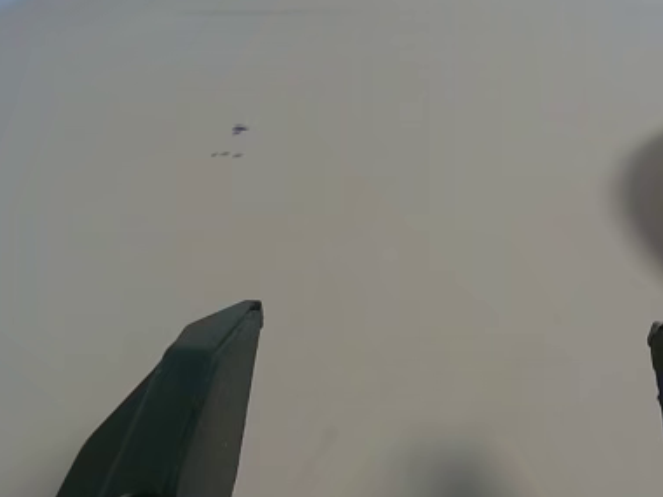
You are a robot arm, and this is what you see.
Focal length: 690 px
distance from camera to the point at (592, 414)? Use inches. About 6.5 in.
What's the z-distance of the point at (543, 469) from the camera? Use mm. About 155 mm.
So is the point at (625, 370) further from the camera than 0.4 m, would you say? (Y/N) N.
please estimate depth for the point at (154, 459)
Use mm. About 82 mm.
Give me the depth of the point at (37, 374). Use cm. About 21.2 cm.
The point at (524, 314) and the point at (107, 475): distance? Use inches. About 5.8 in.
